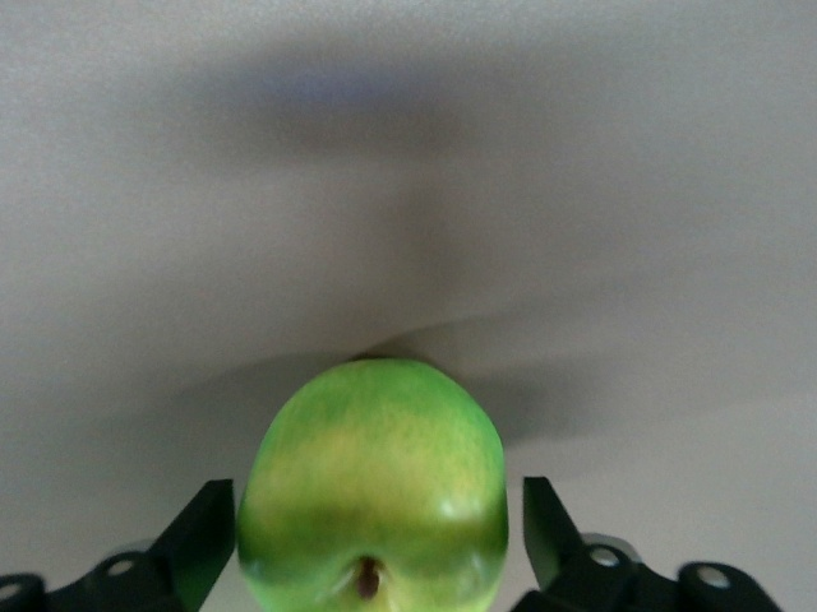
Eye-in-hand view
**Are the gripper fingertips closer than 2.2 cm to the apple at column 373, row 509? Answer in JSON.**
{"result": false}

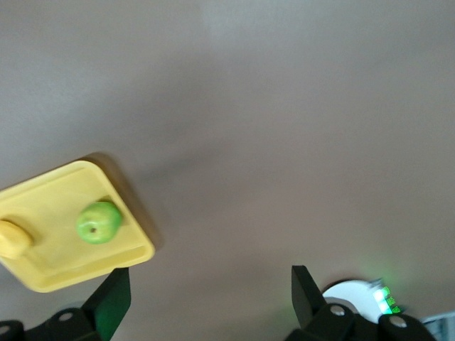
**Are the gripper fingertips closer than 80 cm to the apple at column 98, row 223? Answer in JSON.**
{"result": true}

